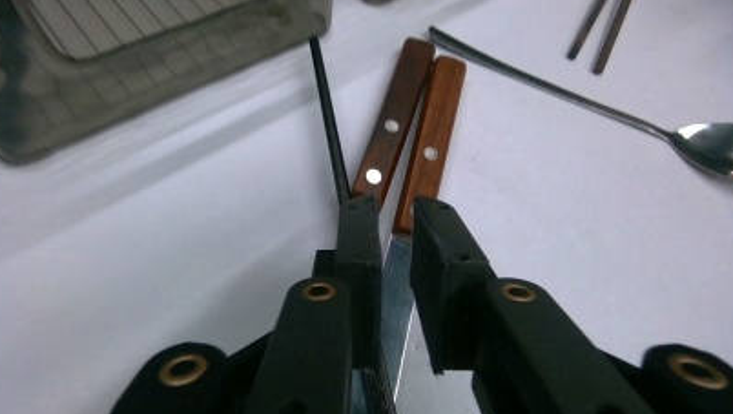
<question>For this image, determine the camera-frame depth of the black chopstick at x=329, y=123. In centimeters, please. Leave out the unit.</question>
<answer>17</answer>
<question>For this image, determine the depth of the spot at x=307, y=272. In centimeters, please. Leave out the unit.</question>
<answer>14</answer>
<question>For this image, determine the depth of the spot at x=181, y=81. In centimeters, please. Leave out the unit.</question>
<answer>16</answer>
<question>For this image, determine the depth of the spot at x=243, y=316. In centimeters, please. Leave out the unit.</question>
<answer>13</answer>
